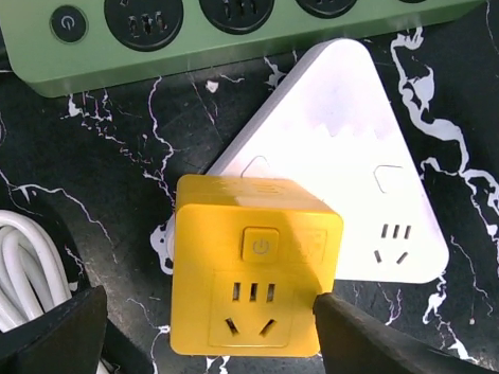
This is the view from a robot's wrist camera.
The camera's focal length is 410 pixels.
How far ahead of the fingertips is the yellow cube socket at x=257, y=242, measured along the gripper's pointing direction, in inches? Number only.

0.4

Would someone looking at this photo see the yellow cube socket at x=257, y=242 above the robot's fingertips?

yes

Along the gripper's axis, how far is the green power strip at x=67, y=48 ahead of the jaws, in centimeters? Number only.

11.1

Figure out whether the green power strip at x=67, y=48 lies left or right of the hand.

left

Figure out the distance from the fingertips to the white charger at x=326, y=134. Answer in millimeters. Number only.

99

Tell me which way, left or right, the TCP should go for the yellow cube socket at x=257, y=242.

right

